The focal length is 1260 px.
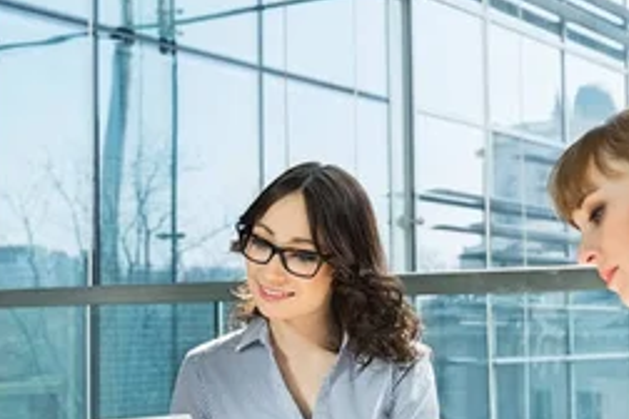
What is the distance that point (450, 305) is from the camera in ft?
20.2

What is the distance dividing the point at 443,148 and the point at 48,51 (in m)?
2.78

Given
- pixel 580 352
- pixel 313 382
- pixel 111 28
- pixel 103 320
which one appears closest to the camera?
pixel 313 382

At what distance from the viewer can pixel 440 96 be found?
8.92m

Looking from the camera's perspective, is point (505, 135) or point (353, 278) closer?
point (353, 278)

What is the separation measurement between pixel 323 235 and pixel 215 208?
20.9 feet

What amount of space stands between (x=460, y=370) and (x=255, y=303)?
13.7ft

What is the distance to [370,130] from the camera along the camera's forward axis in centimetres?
931

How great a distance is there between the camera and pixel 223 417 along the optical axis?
2.35 metres

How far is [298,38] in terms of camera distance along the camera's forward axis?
9392 millimetres

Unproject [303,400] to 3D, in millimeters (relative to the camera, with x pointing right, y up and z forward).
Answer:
(-21, -363, 2383)

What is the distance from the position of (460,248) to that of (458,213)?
0.89 ft

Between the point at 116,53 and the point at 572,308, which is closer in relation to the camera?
the point at 572,308

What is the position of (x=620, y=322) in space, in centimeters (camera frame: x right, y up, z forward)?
(133, -49, 548)

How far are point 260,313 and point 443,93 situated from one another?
6.59 metres

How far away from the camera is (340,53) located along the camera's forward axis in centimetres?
939

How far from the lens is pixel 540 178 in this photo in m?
8.44

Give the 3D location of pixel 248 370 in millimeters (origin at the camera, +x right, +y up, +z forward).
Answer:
(-125, -305, 2376)

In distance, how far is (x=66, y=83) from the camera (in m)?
7.94

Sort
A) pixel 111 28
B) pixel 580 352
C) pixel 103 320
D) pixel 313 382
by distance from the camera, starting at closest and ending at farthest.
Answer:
pixel 313 382 → pixel 580 352 → pixel 103 320 → pixel 111 28

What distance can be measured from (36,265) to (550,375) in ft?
11.1

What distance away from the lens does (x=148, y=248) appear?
8388 mm

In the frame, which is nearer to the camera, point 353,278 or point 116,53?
point 353,278
